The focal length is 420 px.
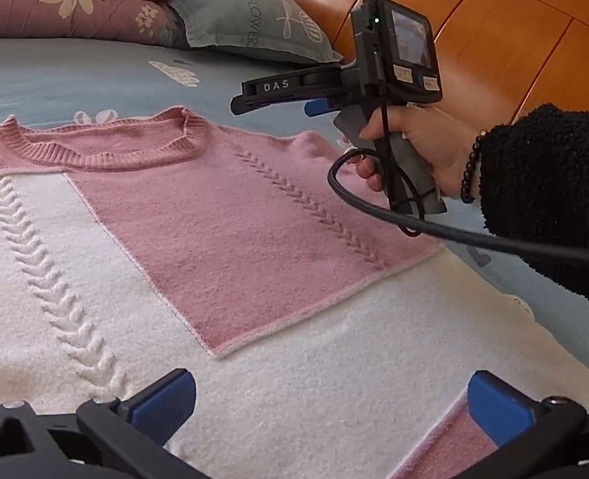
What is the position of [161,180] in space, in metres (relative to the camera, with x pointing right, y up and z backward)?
(-0.106, 0.047, -0.319)

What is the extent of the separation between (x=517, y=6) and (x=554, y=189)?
836 mm

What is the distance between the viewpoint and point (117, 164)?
0.314 m

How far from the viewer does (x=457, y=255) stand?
423mm

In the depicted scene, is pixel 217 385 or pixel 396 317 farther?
pixel 396 317

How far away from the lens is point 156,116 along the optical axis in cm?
41.9

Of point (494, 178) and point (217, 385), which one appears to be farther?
point (494, 178)

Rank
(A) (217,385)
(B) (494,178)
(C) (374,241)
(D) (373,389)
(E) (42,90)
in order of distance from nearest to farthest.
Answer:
(A) (217,385)
(D) (373,389)
(B) (494,178)
(C) (374,241)
(E) (42,90)

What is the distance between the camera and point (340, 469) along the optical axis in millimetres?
160

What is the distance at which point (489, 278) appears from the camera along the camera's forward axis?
41.1 centimetres

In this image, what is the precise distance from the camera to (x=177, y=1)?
2.692ft

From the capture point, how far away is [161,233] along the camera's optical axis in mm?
265

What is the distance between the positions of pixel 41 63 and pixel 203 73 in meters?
0.288

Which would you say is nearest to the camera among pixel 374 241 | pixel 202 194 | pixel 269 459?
pixel 269 459

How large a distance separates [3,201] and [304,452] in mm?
237

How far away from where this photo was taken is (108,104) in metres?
0.426

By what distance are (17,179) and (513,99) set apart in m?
0.895

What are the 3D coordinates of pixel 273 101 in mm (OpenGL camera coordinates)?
(-20, 120, -351)

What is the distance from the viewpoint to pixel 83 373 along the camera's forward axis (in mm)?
156

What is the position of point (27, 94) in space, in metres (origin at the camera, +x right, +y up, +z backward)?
(-0.302, 0.167, -0.381)

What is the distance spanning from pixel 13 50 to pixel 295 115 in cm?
49.2

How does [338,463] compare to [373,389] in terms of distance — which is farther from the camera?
[373,389]

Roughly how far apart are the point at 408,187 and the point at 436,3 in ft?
2.688
